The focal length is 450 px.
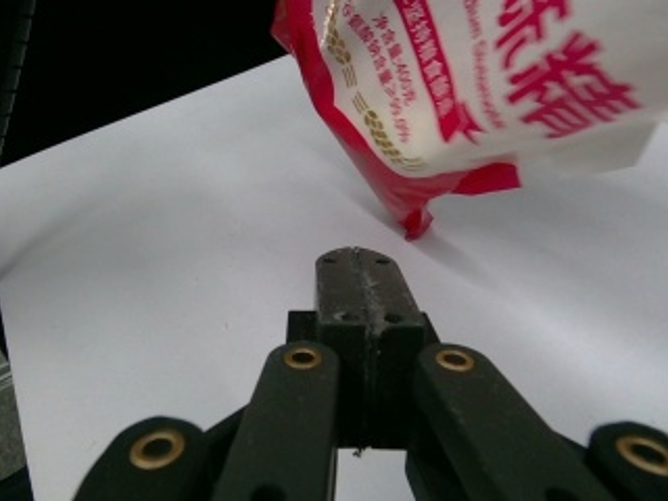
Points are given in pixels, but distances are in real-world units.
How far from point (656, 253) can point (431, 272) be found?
0.098 metres

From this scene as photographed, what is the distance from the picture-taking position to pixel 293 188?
0.288 meters

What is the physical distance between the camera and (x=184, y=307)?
226mm

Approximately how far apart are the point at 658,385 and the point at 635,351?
0.046ft

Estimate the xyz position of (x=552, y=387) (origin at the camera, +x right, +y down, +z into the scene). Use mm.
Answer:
(80, 50, 171)

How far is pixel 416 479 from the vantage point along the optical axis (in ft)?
0.240

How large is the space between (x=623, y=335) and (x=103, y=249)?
0.891 feet

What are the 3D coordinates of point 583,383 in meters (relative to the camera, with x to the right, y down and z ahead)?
(0.091, 0.049, 0.171)

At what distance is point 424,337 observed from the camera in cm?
8.0

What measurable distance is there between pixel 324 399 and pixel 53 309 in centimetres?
23.2

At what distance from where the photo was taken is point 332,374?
6.8 centimetres

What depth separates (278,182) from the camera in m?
0.296

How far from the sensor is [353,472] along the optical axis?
0.157m

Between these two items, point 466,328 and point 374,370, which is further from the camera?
point 466,328

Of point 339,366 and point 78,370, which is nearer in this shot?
point 339,366

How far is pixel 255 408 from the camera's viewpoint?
6.1 cm

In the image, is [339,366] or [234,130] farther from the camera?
[234,130]

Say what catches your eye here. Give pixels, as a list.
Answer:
- pouch [491,94]
